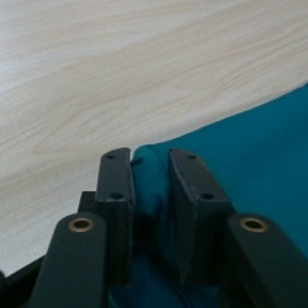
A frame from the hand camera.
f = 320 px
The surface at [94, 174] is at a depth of 170mm.
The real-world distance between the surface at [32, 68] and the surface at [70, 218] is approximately 160mm.
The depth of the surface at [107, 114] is 192mm.
